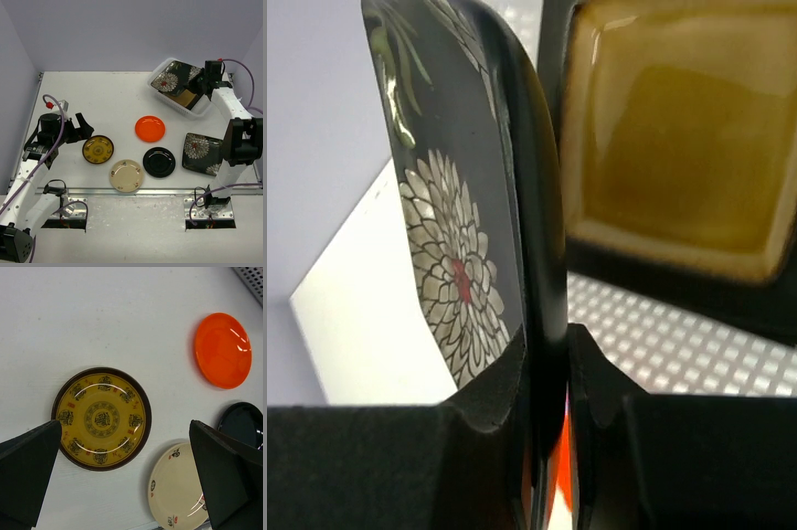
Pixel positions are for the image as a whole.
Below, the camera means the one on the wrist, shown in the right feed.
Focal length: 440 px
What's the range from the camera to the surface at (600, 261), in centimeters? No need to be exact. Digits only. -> 32
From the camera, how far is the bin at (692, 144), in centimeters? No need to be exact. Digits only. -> 25
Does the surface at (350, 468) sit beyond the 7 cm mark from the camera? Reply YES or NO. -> NO.
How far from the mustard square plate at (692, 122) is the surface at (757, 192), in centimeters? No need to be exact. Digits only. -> 6
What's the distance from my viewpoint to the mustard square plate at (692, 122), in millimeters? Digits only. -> 252
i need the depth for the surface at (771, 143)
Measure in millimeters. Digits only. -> 223
